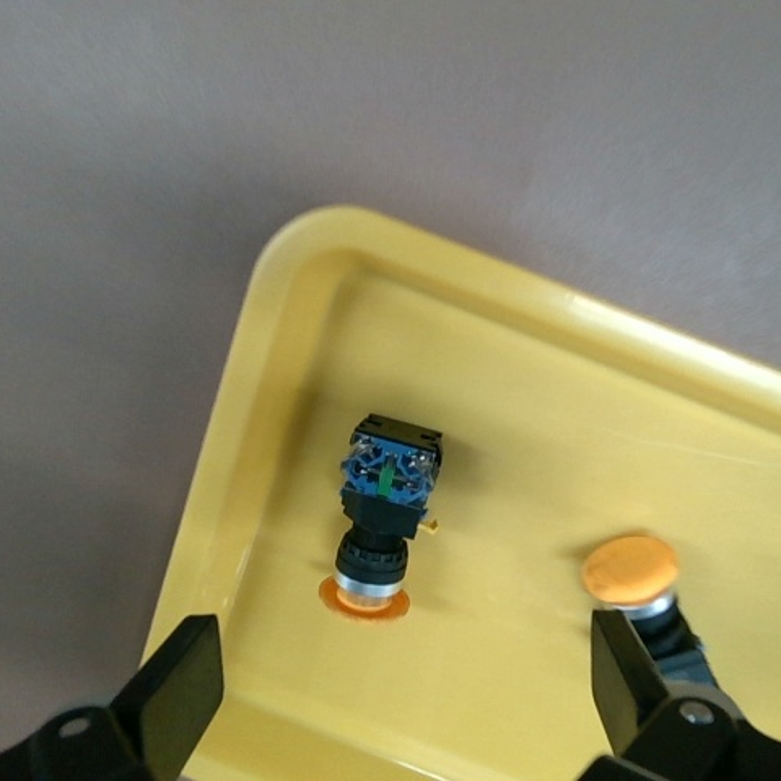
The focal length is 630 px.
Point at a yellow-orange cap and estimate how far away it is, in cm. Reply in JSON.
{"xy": [630, 570], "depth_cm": 24.2}
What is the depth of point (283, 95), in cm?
24.4
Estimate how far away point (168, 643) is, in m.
0.132
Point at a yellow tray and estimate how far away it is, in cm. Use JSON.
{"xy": [594, 423], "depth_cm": 25.9}
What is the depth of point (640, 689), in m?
0.114
